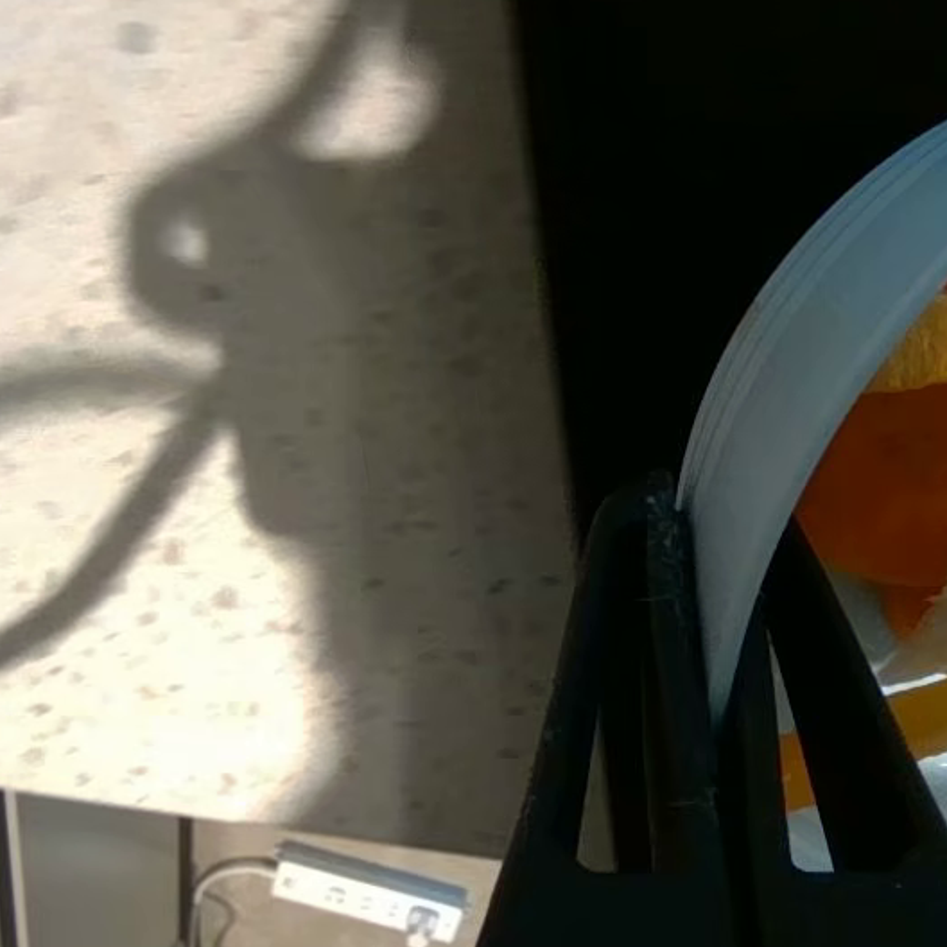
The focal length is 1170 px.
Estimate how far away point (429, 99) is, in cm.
15.2
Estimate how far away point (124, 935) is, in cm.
104.1
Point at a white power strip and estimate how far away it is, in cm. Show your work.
Position in the image: (323, 877)
Edges: (277, 867), (461, 916)
Size in the image = √((461 − 277)² + (916 − 867)²) = 190 px
Actual size ≈ 20.9 cm
Distance = focal length × actual size / size in the image = 1170 × 20.9 / 190 = 128.7 cm
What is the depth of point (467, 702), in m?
0.196
